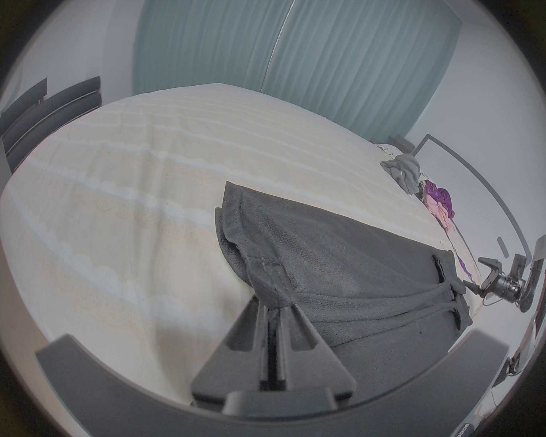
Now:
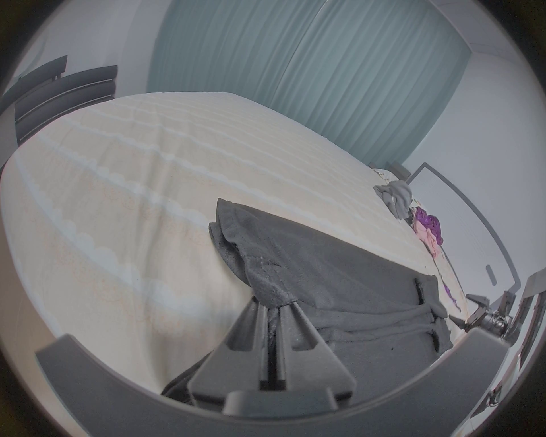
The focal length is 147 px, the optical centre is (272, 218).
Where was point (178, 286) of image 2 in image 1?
[190, 300]
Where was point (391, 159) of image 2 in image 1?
[393, 133]
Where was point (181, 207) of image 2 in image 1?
[181, 208]
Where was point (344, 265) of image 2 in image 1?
[367, 249]
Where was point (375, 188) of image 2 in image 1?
[382, 164]
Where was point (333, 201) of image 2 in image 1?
[344, 181]
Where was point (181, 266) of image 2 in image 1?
[190, 275]
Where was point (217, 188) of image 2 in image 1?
[219, 180]
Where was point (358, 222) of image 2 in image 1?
[372, 201]
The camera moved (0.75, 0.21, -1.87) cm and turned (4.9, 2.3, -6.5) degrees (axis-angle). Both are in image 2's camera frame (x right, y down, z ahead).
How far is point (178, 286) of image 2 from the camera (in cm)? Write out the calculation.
Same point in image 1: (190, 300)
Lens distortion: too large to triangulate
Depth ≈ 9.2 cm
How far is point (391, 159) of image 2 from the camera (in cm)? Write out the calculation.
Same point in image 1: (393, 133)
Lens distortion: too large to triangulate
Depth ≈ 143.1 cm
